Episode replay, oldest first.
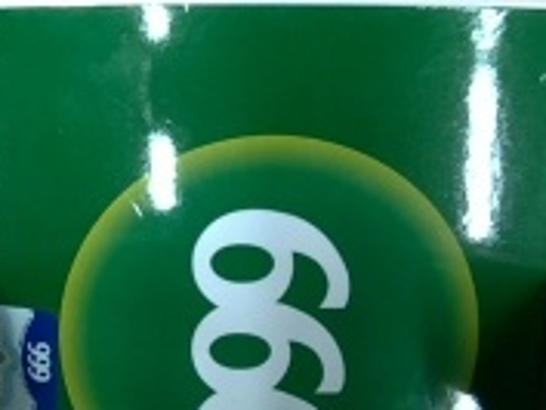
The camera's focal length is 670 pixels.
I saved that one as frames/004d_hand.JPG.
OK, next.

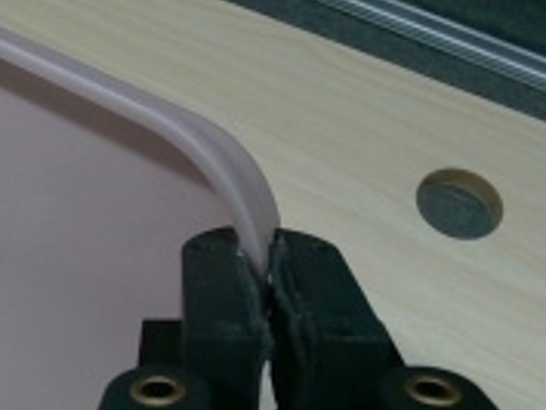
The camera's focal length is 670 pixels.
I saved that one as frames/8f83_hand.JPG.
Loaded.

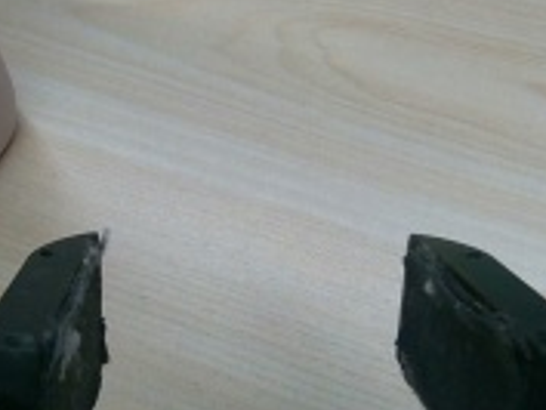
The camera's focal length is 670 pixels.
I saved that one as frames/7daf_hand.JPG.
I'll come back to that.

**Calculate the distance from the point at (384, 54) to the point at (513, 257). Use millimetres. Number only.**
80

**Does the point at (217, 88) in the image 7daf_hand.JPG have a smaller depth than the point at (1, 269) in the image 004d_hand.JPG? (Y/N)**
N.

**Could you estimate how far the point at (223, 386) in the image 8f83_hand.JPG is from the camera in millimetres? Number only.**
77

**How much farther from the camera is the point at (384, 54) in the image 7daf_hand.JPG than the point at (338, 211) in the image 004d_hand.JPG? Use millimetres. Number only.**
145

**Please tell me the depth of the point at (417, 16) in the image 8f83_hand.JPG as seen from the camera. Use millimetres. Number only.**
1424

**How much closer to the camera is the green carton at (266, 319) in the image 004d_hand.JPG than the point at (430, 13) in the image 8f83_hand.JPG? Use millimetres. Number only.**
1347

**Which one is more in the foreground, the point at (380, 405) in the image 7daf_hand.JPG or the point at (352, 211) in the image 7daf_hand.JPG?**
point at (380, 405) in the image 7daf_hand.JPG

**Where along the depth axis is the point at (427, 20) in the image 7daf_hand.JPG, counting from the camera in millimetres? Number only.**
236

